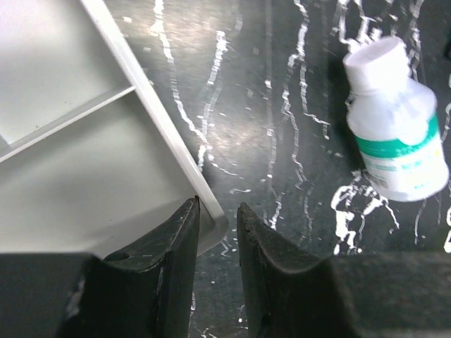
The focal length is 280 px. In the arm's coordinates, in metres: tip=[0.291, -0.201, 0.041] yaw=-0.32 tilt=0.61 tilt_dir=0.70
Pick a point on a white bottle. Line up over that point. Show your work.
White bottle: pixel (392, 117)
Where the gripper would land: (205, 189)
Error right in the image ≈ 0.097 m
Error up in the image ≈ 0.045 m
Image right, in the arm's axes = (cos(yaw), sin(yaw)) = (cos(-0.32), sin(-0.32)) = (0.949, -0.315)
Image up, in the arm's axes = (-sin(yaw), cos(yaw)) = (0.315, 0.949)
Move = error right × image right + error up × image up = 0.097 × (0.949, -0.315) + 0.045 × (0.315, 0.949) = (0.106, 0.012) m
Target = tip + move = (0.291, -0.201) + (0.106, 0.012) = (0.397, -0.189) m
Distance to move = √(0.106² + 0.012²) = 0.107 m
Lined up already (within 0.02 m)? 0.107 ≥ 0.02, so no
